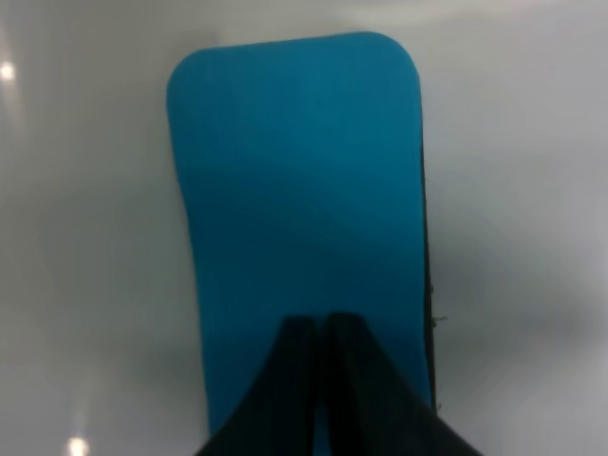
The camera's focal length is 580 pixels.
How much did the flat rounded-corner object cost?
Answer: I can't tell its price from the photo.
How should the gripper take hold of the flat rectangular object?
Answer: Close the fingers gently across its two long sides, keeping the tips from scraping the shiny surface beneath.
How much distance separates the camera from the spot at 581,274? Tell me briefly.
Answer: Estimated at 11.6 cm.
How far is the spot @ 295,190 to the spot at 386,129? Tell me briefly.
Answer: It comes to 2.2 cm.
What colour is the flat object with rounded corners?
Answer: It is blue.
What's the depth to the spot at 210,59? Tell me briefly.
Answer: 11.6 cm from the camera.
